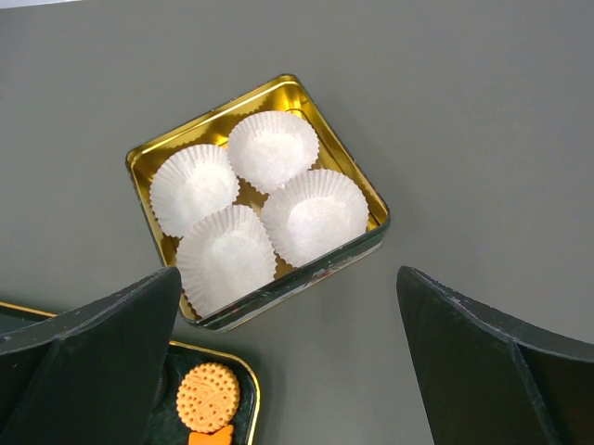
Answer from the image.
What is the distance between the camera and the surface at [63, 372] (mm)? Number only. 73
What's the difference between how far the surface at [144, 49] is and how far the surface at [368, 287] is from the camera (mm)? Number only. 141
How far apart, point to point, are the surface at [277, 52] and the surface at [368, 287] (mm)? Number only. 284
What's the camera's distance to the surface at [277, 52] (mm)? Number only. 412
